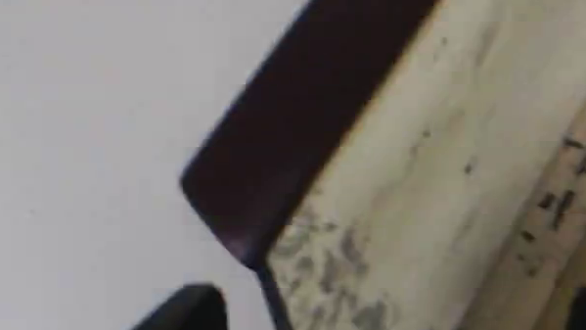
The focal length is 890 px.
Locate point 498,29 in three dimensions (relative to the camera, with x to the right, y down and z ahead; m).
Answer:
(0.038, -0.025, 0.159)

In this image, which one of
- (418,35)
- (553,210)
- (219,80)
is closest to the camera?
(553,210)

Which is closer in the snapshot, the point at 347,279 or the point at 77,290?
the point at 347,279

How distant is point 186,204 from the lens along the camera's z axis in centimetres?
21.2

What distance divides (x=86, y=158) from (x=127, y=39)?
32 mm

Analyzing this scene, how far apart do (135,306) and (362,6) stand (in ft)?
0.295

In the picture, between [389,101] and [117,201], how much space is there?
82 mm

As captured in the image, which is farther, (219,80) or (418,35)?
(219,80)

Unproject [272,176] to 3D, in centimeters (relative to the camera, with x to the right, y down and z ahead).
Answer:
(-0.4, 0.2, 19.0)

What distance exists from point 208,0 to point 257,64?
25 millimetres

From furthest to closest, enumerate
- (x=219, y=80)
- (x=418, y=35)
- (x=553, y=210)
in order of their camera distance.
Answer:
(x=219, y=80) > (x=418, y=35) > (x=553, y=210)

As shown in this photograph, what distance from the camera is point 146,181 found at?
0.221 meters

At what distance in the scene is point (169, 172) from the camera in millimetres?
216

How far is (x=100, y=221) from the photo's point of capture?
22.6cm

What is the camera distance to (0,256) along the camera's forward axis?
0.244 metres

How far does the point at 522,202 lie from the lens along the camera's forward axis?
0.140 m

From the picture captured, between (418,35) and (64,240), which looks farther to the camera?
(64,240)

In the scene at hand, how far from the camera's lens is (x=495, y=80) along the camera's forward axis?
155mm

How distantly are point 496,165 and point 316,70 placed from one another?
5.5cm

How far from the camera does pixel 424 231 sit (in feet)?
0.495

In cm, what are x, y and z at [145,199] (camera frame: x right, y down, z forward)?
(-3.5, 0.8, 22.0)

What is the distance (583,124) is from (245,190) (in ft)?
0.260

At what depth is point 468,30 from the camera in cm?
16.5
